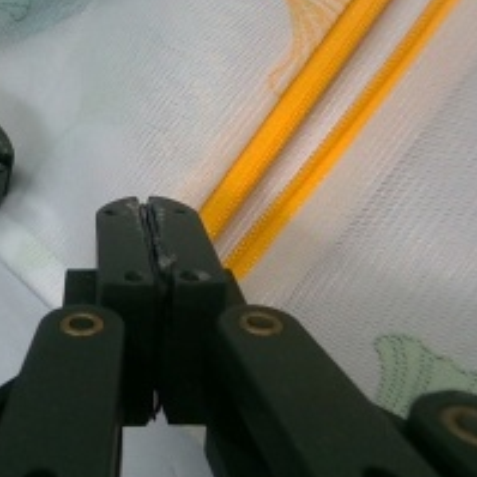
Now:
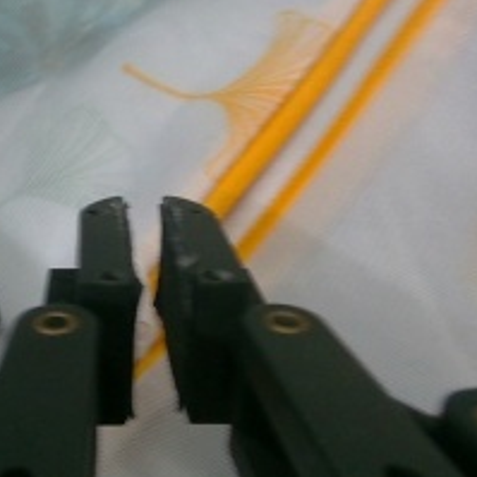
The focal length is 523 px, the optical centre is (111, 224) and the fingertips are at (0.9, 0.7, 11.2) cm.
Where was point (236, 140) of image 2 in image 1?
[300, 46]
